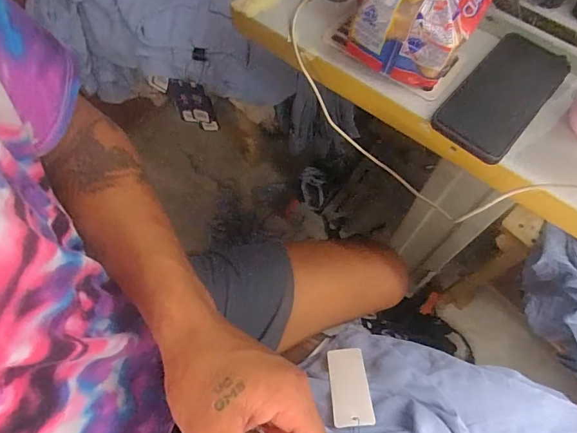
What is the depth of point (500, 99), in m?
0.407
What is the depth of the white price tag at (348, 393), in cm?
49.7
